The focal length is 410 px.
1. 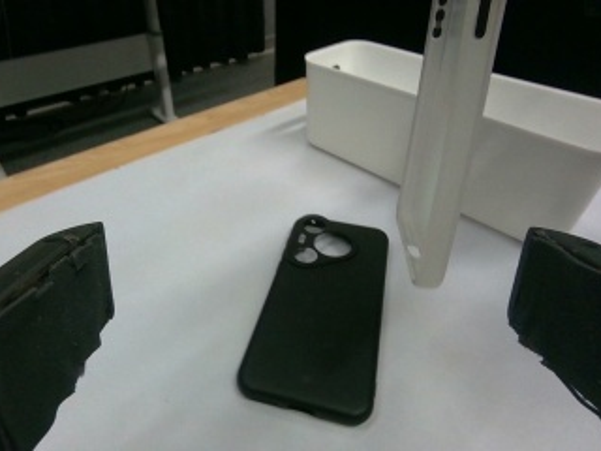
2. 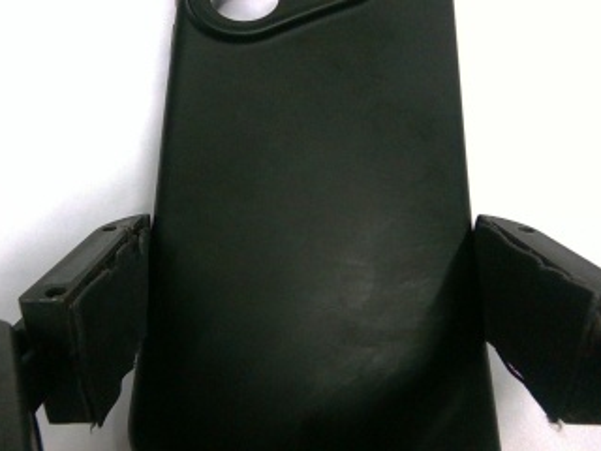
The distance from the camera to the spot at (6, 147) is 0.10 metres.
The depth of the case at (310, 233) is 0.08 metres.
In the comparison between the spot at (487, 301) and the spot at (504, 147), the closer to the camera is the spot at (487, 301).
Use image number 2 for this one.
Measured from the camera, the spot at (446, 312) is 0.08 metres away.
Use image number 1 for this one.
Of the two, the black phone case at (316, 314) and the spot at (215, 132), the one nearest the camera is the black phone case at (316, 314).
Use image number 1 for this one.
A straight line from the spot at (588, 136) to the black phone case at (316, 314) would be 0.28 metres long.
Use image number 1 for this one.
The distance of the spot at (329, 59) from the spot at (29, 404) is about 0.43 metres.
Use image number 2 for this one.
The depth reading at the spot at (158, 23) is 0.12 metres.
